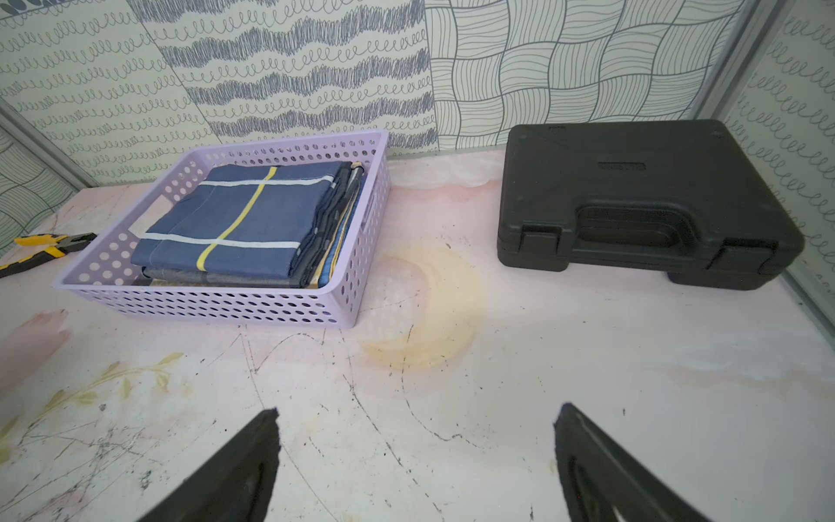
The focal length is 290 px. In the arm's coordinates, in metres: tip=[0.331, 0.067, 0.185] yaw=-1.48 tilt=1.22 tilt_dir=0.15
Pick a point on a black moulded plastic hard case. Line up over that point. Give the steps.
Black moulded plastic hard case: pixel (633, 194)
Going straight down, the gripper lands at: (448, 497)
Error right in the picture ≈ 0.204 m
Error up in the picture ≈ 0.216 m
Picture right, in the arm's axes = (cos(yaw), sin(yaw)) = (cos(-1.48), sin(-1.48)) = (0.091, -0.996)
Picture up, in the arm's axes = (-sin(yaw), cos(yaw)) = (0.996, 0.091)
Move = error right · picture right + error up · picture up = 0.204 · (0.091, -0.996) + 0.216 · (0.996, 0.091) = (0.234, -0.184) m
Goal = tip + move = (0.331, 0.067) + (0.234, -0.184) = (0.565, -0.117) m
Distance to move = √(0.234² + (-0.184)²) = 0.298 m
Already lined up (within 0.02 m)? 0.298 ≥ 0.02, so no
